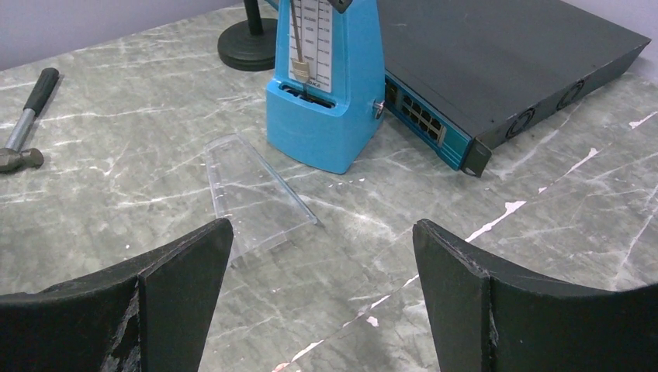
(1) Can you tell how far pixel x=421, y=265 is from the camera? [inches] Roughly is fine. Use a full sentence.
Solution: The distance between the lens and pixel x=421, y=265 is 5in.
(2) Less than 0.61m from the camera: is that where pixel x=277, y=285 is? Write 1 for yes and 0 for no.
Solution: 1
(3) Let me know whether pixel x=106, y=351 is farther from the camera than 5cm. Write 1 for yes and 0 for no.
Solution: 1
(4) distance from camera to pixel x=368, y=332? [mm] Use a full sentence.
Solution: In this image, the depth of pixel x=368, y=332 is roughly 235mm.
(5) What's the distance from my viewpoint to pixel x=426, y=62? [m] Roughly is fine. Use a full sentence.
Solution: Relative to the camera, pixel x=426, y=62 sits at a depth of 0.36m.
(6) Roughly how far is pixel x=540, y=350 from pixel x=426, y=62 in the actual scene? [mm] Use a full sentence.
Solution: The estimated distance from pixel x=426, y=62 to pixel x=540, y=350 is 344mm.
